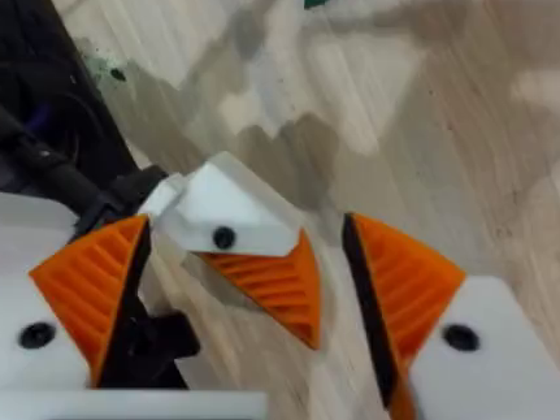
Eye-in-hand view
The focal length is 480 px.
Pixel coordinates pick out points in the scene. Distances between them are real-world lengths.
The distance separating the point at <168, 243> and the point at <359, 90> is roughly 21.3cm.
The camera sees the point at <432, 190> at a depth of 34.6cm.
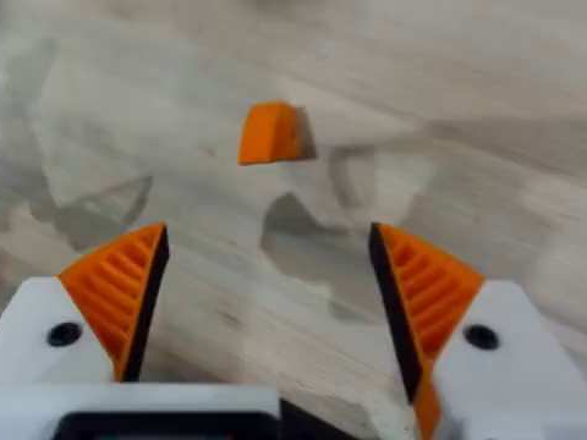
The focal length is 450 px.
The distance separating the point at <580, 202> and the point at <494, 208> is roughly 5.1cm.
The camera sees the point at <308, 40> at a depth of 32.5cm.
